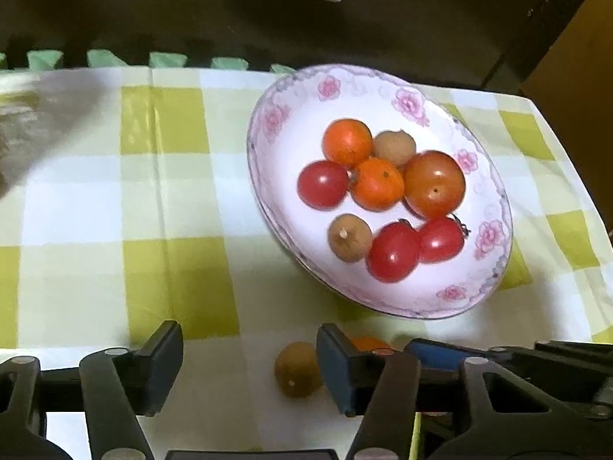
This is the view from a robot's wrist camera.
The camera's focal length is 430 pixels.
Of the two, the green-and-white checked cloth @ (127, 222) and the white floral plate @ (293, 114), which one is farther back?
The white floral plate.
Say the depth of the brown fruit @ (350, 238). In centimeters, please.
21.8 centimeters.
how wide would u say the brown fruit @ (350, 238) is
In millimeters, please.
24 millimeters.
